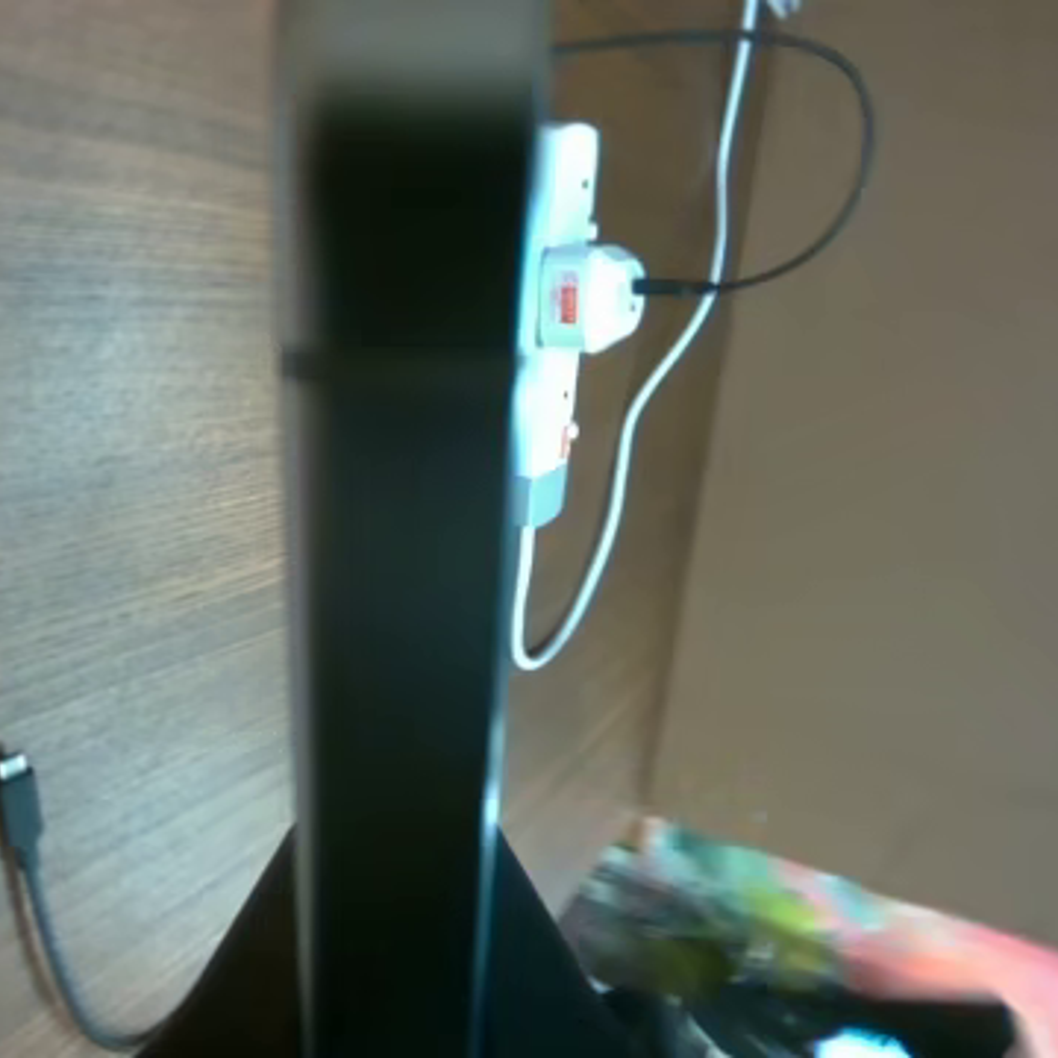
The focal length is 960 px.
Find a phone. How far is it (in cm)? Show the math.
Position in the image: (407, 530)
Opposite edges: (295, 529), (509, 529)
Apparent size = 509 - 295 = 214 px
True size ≈ 1.1 cm
Distance = focal length · true size / apparent size = 960 · 1.1 / 214 = 4.9 cm
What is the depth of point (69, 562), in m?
0.287
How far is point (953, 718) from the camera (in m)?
0.788
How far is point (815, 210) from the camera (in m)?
0.769
